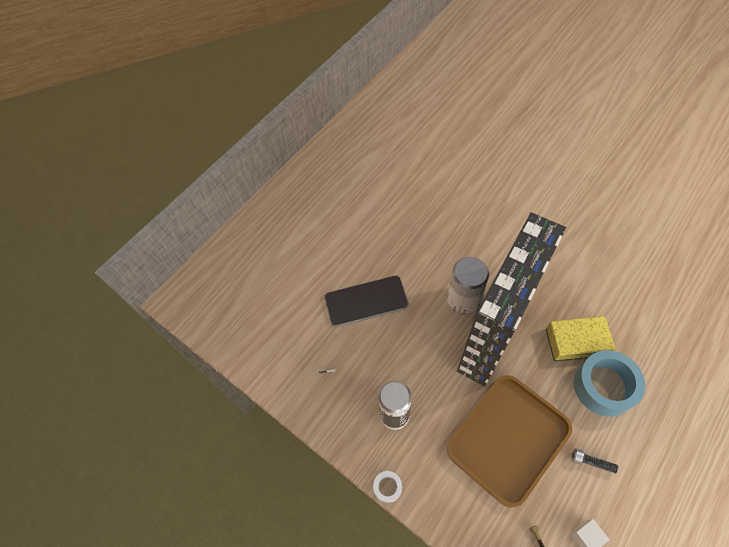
Please compute the straight-line distance between the box @ 508,297 and the can @ 467,284. Answer: 191 millimetres.
How far is the box @ 508,297 from where the picture was taken? Answer: 755 millimetres.
What is the depth value of the can @ 467,284? Answer: 944 millimetres.
